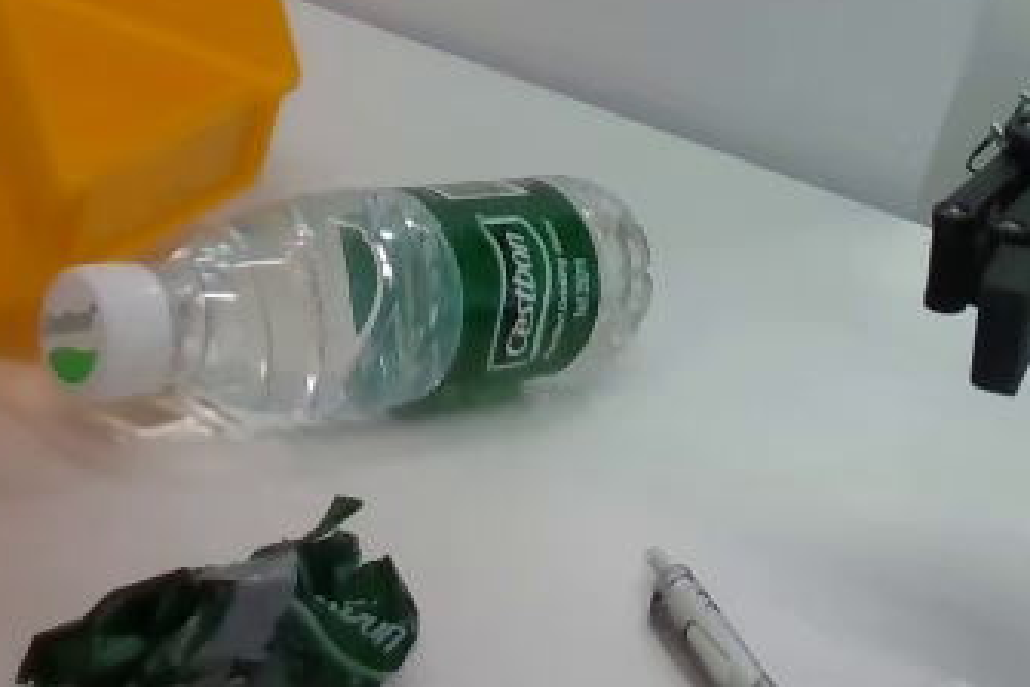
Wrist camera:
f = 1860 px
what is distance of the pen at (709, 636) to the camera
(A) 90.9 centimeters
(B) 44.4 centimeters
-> (B) 44.4 centimeters
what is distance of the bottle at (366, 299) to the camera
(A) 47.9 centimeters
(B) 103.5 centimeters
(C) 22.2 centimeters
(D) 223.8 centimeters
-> (A) 47.9 centimeters
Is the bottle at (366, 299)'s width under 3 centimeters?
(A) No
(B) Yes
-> (A) No
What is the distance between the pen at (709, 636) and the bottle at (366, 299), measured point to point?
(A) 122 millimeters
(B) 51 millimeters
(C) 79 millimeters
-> (A) 122 millimeters
